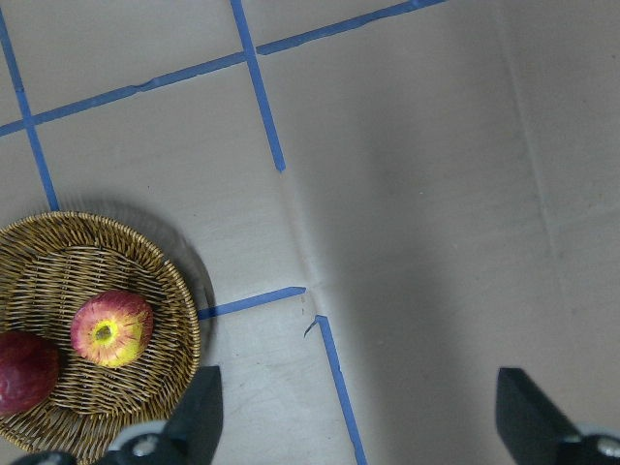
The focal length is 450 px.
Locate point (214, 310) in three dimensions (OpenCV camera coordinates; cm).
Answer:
(-10.6, 8.0, 46.3)

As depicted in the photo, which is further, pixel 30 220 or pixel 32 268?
pixel 32 268

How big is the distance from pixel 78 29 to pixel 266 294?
322 millimetres

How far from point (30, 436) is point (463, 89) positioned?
437 mm

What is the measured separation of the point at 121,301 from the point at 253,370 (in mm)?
148

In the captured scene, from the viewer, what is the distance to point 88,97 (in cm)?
45.1

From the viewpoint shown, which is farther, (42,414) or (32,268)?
(32,268)

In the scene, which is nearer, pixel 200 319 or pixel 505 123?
pixel 505 123

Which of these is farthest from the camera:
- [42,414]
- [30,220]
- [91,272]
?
[91,272]

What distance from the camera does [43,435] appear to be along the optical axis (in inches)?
3.37

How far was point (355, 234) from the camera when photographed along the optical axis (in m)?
0.450

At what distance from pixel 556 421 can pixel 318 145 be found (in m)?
0.367

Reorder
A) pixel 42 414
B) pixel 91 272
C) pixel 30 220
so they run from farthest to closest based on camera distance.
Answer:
pixel 91 272 > pixel 30 220 > pixel 42 414

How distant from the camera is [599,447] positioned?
9.5 centimetres

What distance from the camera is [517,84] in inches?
16.95

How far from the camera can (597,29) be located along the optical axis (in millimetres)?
423

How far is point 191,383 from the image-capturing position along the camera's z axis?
11.5 centimetres

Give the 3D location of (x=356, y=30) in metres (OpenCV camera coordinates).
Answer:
(0.036, -0.194, 0.434)

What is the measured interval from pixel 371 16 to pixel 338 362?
0.341 metres

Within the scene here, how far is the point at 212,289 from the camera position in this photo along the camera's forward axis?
46.2 centimetres

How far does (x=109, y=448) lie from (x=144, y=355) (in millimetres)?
396

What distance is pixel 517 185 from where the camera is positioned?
1.438 feet

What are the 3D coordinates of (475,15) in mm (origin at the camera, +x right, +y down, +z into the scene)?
(149, -206, 427)
